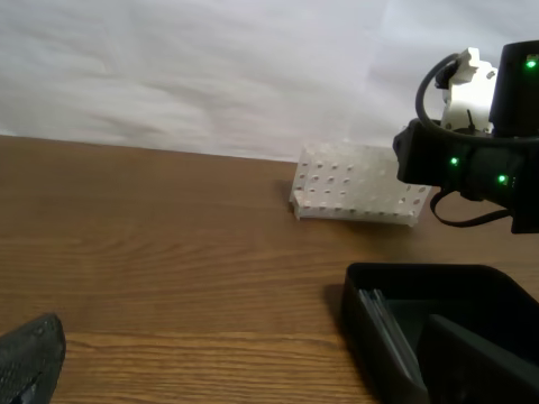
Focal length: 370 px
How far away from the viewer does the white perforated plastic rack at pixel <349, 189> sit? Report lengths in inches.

19.3in

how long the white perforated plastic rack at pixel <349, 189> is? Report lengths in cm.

18.6cm

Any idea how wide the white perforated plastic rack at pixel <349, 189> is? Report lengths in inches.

4.1in

